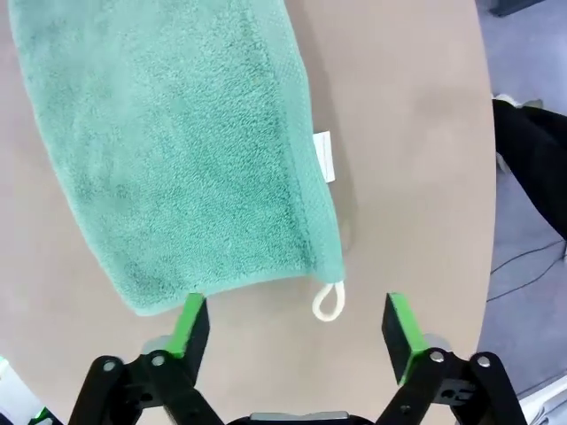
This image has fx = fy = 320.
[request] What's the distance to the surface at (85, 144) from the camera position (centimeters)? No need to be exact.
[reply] Around 19cm.
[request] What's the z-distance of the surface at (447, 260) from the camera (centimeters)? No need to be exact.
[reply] Around 22cm.
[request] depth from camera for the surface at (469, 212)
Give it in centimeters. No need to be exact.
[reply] Around 20cm.
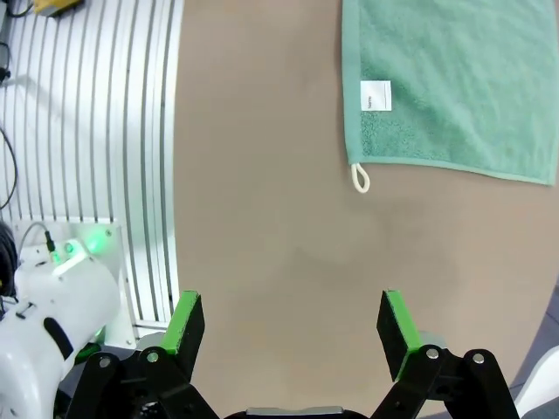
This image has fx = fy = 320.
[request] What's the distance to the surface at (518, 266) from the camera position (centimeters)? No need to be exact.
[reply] Around 37cm.
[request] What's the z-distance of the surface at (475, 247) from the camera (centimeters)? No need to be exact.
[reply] Around 35cm.
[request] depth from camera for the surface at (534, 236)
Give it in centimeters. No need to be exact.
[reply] Around 36cm.
